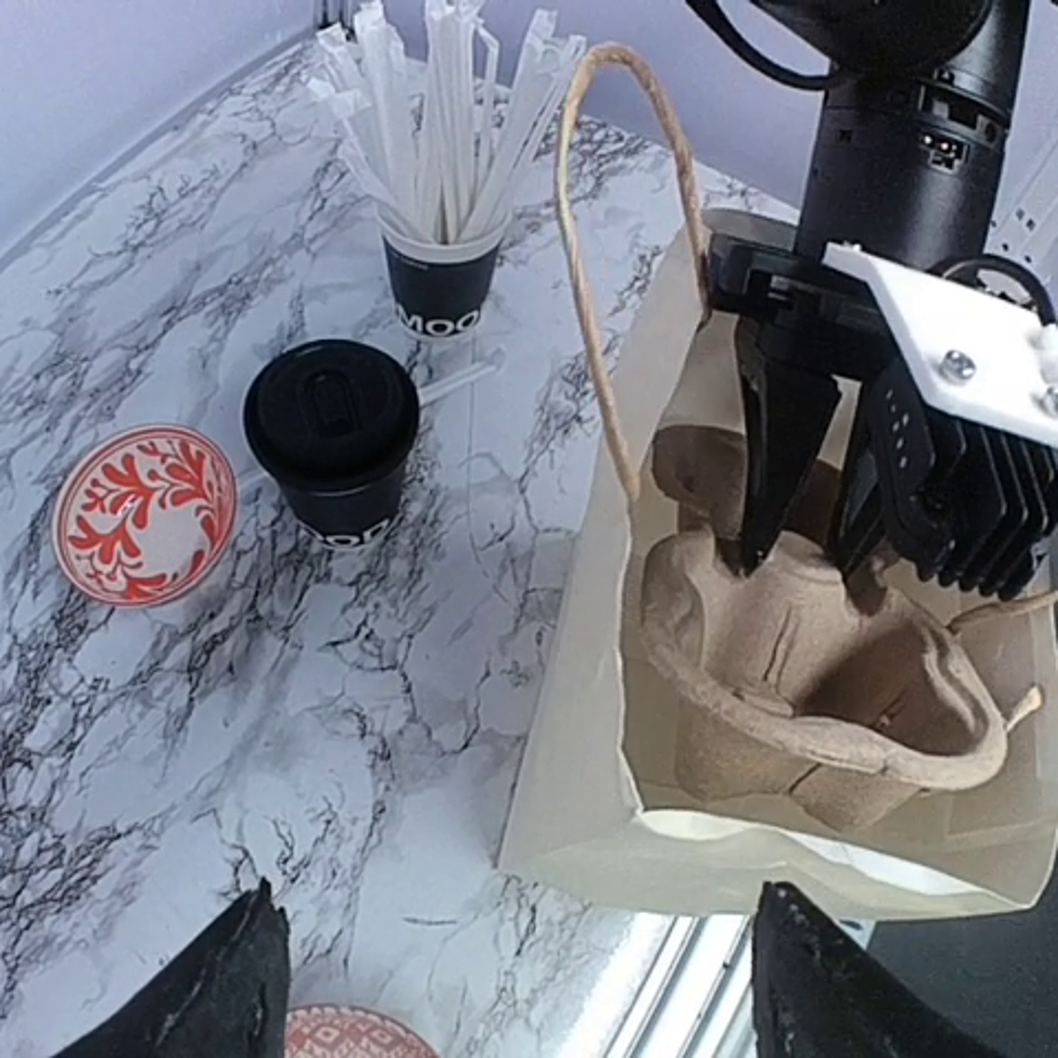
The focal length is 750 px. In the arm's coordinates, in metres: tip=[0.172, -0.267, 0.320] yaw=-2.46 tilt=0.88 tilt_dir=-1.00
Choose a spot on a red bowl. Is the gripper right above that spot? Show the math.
Red bowl: pixel (146, 512)
Going straight down, the gripper lands at: (447, 891)
Offset right in the picture ≈ -0.196 m
Offset up in the picture ≈ 0.213 m
Picture right, in the arm's axes = (cos(yaw), sin(yaw)) = (cos(-2.46), sin(-2.46)) = (-0.777, -0.630)
Picture up, in the arm's axes = (-sin(yaw), cos(yaw)) = (0.630, -0.777)
Move = offset right × picture right + offset up × picture up = -0.196 × (-0.777, -0.630) + 0.213 × (0.630, -0.777) = (0.286, -0.042) m
New position = tip + move = (0.172, -0.267) + (0.286, -0.042) = (0.458, -0.309) m
Length of the move = √(0.286² + (-0.042)²) = 0.289 m
Lined up (within 0.02 m)? 0.289 ≥ 0.02, so no
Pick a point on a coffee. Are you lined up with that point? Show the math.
Coffee: pixel (333, 444)
Going straight down, the gripper lands at: (447, 891)
Offset right in the picture ≈ -0.061 m
Offset up in the picture ≈ 0.196 m
Picture right, in the arm's axes = (cos(yaw), sin(yaw)) = (cos(-2.46), sin(-2.46)) = (-0.777, -0.630)
Picture up, in the arm's axes = (-sin(yaw), cos(yaw)) = (0.630, -0.777)
Move = offset right × picture right + offset up × picture up = -0.061 × (-0.777, -0.630) + 0.196 × (0.630, -0.777) = (0.171, -0.114) m
New position = tip + move = (0.172, -0.267) + (0.171, -0.114) = (0.343, -0.381) m
Length of the move = √(0.171² + (-0.114)²) = 0.206 m
Lined up (within 0.02 m)? 0.206 ≥ 0.02, so no
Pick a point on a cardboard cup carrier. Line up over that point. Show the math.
Cardboard cup carrier: pixel (796, 662)
Going straight down, the gripper lands at: (447, 891)
Offset right in the picture ≈ 0.106 m
Offset up in the picture ≈ 0.071 m
Picture right, in the arm's axes = (cos(yaw), sin(yaw)) = (cos(-2.46), sin(-2.46)) = (-0.777, -0.630)
Picture up, in the arm's axes = (-sin(yaw), cos(yaw)) = (0.630, -0.777)
Move = offset right × picture right + offset up × picture up = 0.106 × (-0.777, -0.630) + 0.071 × (0.630, -0.777) = (-0.038, -0.122) m
New position = tip + move = (0.172, -0.267) + (-0.038, -0.122) = (0.134, -0.389) m
Length of the move = √((-0.038)² + (-0.122)²) = 0.128 m
Lined up before the move (within 0.02 m)? 0.128 ≥ 0.02, so no
